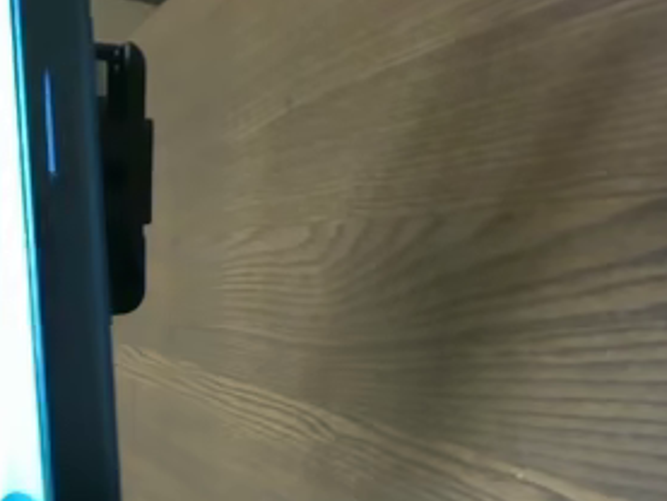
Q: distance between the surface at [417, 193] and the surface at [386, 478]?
approx. 16.4 centimeters
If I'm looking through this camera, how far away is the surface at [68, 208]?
approx. 7.5 centimeters
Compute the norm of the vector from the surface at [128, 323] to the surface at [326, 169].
approx. 43.4 centimeters
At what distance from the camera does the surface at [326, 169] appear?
approx. 52.9 centimeters
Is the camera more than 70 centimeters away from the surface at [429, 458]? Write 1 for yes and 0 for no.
0
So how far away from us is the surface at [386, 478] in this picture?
approx. 45.5 centimeters
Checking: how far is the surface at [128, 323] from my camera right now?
approx. 87.2 centimeters
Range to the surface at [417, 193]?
approx. 44.6 centimeters
